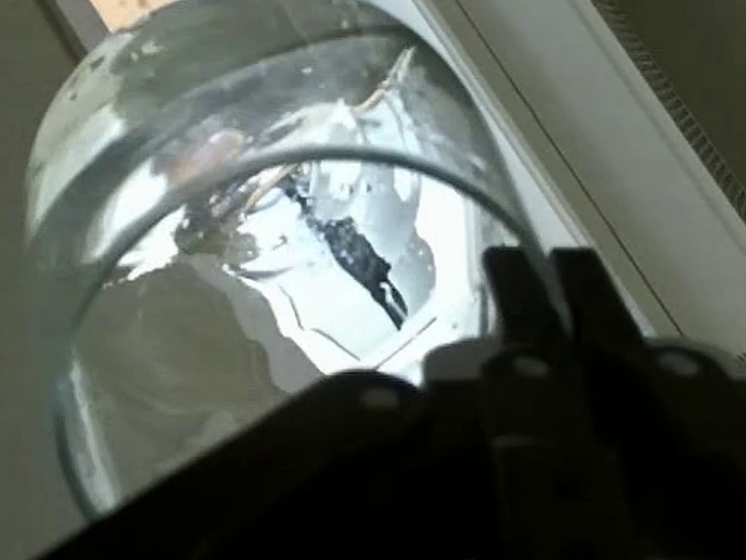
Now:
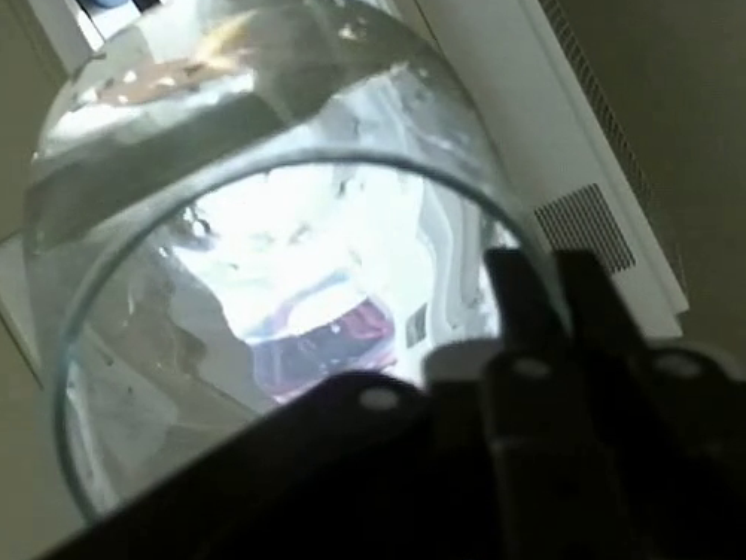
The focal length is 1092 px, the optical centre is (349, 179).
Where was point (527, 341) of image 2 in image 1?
on the gripper
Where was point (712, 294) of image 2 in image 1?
out of view
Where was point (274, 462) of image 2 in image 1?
on the gripper
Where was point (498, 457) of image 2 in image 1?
on the gripper
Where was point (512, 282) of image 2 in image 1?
on the gripper
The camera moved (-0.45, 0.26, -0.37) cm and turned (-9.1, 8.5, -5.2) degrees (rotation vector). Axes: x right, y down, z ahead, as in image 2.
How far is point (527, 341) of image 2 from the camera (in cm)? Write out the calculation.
In image 1: it moves with the camera, so can't triangulate
Depth by eye ≈ 13.5 cm
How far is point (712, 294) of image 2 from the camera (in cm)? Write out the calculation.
In image 1: out of view, so can't triangulate
Depth by eye ≈ 188.7 cm
